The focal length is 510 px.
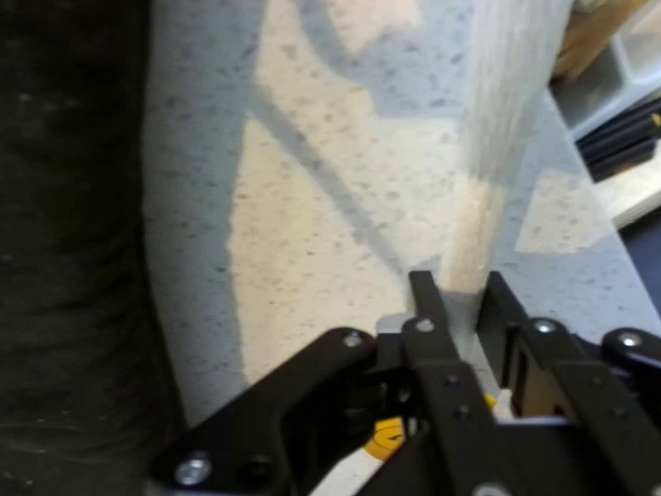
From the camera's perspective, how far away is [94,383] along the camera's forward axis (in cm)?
14.5

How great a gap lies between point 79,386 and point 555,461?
0.12m

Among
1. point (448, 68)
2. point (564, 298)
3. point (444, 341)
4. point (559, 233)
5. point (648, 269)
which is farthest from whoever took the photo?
point (648, 269)

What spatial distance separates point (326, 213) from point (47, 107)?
0.290 feet

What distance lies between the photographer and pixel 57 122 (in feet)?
0.32

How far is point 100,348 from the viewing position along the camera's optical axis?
13.9 cm

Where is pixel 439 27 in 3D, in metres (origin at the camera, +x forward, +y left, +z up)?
(0.132, -0.029, 0.058)

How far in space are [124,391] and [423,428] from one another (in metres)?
0.10

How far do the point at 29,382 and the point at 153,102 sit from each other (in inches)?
3.21

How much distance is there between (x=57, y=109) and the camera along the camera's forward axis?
0.10m

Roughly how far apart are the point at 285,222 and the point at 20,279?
0.07 metres

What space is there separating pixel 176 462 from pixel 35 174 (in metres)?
0.06

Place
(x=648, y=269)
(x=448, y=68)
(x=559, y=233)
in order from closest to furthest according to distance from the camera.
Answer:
(x=448, y=68) < (x=559, y=233) < (x=648, y=269)

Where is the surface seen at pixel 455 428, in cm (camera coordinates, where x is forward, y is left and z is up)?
(8.3, -2.1, -3.0)

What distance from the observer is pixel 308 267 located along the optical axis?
0.598 feet

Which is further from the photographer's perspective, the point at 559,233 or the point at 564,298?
the point at 564,298

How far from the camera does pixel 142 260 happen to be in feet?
0.47

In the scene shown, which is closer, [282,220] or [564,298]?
[282,220]

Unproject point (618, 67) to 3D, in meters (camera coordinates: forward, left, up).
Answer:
(0.264, -0.155, 0.097)

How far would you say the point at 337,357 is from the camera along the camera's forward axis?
112 millimetres

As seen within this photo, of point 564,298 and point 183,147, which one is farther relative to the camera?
point 564,298

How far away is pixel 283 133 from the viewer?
0.15 metres

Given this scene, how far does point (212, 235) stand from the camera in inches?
6.62
